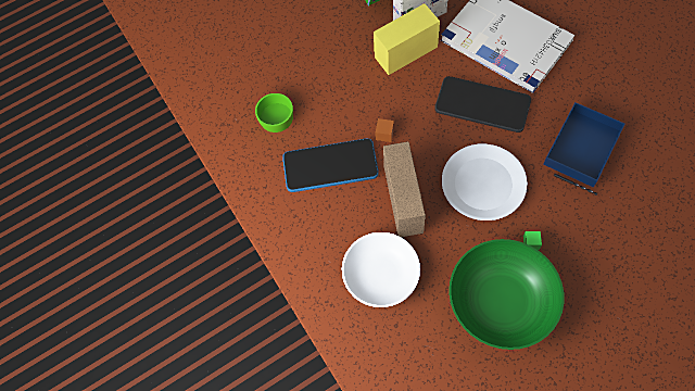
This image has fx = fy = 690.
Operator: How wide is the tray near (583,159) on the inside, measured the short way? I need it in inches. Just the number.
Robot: 3.1
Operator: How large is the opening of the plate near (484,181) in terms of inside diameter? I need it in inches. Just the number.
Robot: 4.9
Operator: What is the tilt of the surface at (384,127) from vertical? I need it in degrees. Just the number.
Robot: 89
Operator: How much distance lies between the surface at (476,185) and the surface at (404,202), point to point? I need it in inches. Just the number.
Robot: 5.8
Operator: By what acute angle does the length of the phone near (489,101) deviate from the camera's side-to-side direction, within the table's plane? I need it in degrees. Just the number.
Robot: 18
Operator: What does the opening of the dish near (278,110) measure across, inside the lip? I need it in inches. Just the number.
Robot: 2.2
